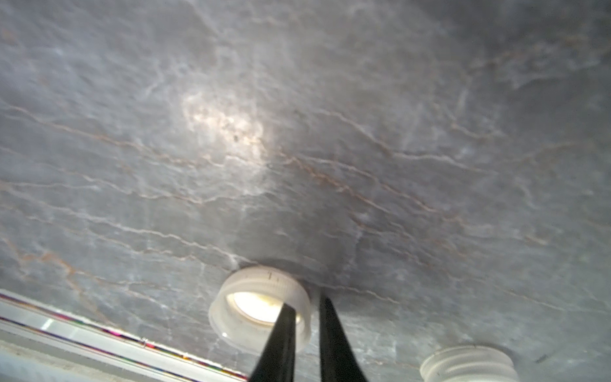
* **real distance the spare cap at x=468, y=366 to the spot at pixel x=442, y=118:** 4.1 in
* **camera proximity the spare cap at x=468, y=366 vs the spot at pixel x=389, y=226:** the spot at pixel x=389, y=226
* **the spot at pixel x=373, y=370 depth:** 4.7 in
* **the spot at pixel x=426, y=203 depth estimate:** 2.7 in
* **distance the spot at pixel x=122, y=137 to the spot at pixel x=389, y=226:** 3.5 in
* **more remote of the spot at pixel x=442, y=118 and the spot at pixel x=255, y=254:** the spot at pixel x=255, y=254
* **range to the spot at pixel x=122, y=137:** 2.6 in
